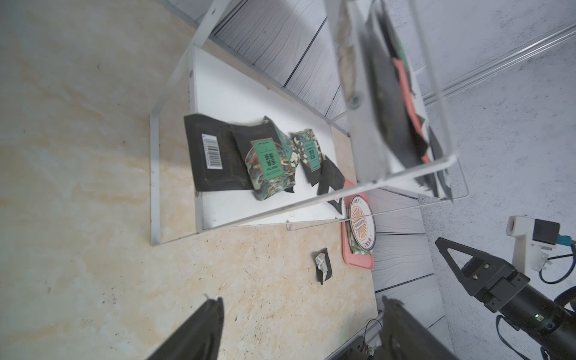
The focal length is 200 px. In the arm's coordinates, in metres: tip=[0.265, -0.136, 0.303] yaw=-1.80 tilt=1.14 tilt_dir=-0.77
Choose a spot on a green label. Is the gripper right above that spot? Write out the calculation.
Green label: at (265, 146)
Where the gripper would land: (137, 295)
Error right in the picture ≈ 0.054 m
Error up in the picture ≈ 0.162 m
Picture right, in the arm's axes = (cos(yaw), sin(yaw)) = (cos(-1.80), sin(-1.80)) = (-0.227, -0.974)
Picture up, in the arm's axes = (-sin(yaw), cos(yaw)) = (0.974, -0.227)
Move = error right × picture right + error up × picture up = 0.054 × (-0.227, -0.974) + 0.162 × (0.974, -0.227) = (0.146, -0.089) m
New position = tip + move = (0.265, -0.136) + (0.146, -0.089) = (0.411, -0.225) m
Distance to move = √(0.146² + (-0.089)²) = 0.171 m
Lined up (within 0.02 m)? 0.171 ≥ 0.02, so no
